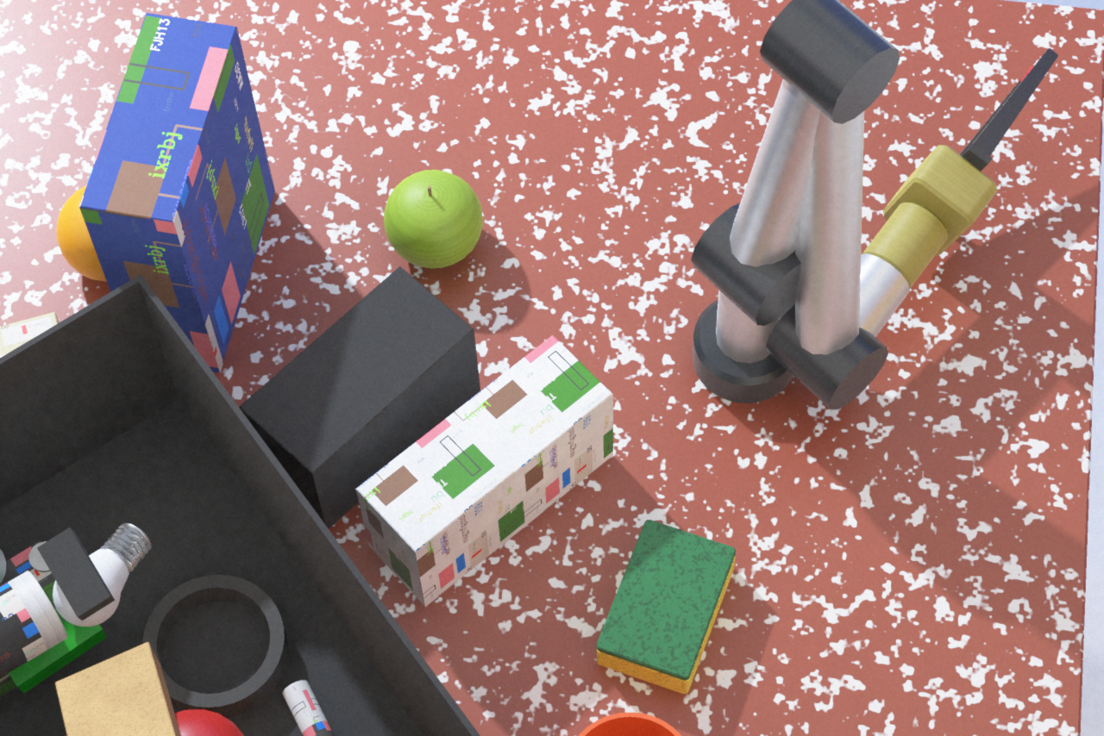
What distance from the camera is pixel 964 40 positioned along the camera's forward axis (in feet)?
6.131

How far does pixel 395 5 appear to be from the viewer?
6.224ft

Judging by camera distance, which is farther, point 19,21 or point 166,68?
point 19,21

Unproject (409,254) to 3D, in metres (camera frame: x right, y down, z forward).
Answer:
(-0.103, -0.082, 1.748)

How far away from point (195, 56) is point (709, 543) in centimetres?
47.5

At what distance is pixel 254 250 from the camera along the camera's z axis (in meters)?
1.784

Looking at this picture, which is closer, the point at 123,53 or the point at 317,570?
the point at 317,570

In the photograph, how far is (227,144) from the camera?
1.661 m

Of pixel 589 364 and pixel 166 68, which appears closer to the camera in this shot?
pixel 166 68

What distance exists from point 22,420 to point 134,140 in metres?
0.204

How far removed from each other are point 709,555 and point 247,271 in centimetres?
40.7

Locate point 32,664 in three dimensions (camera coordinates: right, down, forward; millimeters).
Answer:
(-338, 193, 1580)

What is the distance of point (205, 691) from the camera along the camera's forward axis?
1630 mm

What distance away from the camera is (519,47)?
187.5 cm

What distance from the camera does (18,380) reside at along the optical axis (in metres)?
1.589

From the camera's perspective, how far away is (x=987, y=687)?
5.319 ft

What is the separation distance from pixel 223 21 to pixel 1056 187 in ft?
2.136

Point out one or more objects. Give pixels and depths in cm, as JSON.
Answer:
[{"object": "box", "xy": [183, 178], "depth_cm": 157.8}]
